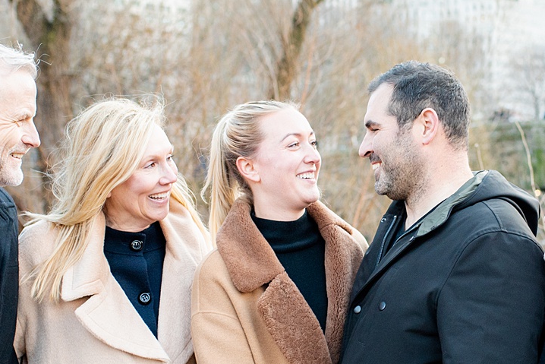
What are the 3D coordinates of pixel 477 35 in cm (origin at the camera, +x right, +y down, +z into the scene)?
(550, -392, 2547)

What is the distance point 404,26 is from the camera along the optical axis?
50.1 feet

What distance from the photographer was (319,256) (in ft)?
9.82

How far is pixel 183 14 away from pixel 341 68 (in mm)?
2083

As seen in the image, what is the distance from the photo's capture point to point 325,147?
10.1 metres

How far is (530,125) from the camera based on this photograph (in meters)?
19.9

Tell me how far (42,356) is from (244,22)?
846 cm

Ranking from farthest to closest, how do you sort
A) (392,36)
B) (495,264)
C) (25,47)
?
(392,36) → (25,47) → (495,264)

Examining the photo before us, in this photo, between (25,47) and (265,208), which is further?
(25,47)

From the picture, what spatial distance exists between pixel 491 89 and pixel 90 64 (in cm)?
1532

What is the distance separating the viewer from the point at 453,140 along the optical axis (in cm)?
275

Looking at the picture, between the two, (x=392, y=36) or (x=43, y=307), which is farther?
(x=392, y=36)

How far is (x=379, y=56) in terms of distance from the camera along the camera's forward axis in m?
12.5

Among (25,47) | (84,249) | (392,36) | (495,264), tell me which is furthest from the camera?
(392,36)

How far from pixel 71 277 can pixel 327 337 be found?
77 centimetres

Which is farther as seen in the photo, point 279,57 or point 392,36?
point 392,36

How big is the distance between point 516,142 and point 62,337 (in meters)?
14.4

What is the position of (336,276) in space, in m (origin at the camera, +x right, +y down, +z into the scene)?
(0.20, 0.29, 2.90)

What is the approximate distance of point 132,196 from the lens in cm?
296

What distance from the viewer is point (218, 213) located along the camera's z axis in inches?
123

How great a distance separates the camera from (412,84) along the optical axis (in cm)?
272

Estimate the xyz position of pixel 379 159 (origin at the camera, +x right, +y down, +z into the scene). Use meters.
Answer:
(0.31, -0.06, 2.77)

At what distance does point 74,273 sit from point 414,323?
103cm
